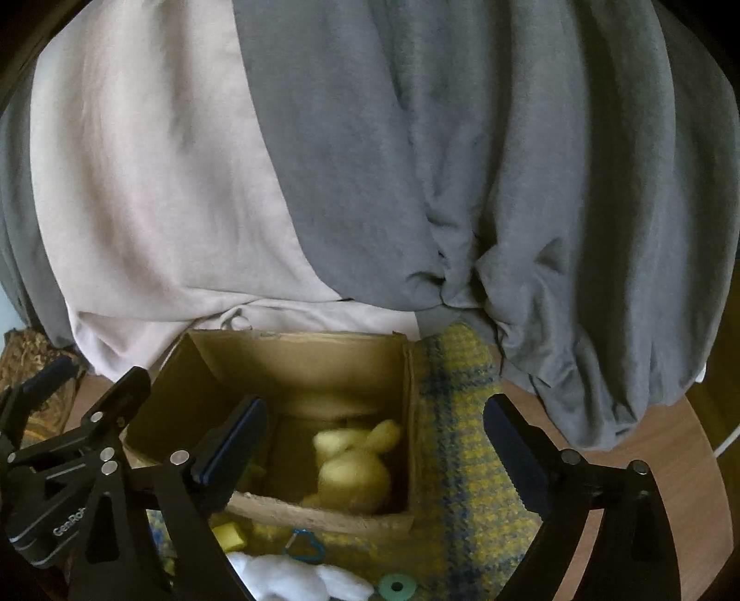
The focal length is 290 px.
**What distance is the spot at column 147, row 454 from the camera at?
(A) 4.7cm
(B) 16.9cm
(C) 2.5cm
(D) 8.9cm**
(B) 16.9cm

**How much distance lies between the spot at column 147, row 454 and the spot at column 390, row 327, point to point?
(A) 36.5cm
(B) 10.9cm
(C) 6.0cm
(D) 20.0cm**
(A) 36.5cm

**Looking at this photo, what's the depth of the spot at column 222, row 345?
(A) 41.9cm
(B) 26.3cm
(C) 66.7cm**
(B) 26.3cm

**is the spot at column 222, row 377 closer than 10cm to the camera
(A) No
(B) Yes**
(A) No

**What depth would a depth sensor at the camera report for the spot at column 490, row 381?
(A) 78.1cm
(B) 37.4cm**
(B) 37.4cm

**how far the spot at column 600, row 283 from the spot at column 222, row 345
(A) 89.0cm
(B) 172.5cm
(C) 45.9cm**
(C) 45.9cm

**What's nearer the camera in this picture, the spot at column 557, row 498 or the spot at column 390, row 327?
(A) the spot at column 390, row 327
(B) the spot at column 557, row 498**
(B) the spot at column 557, row 498

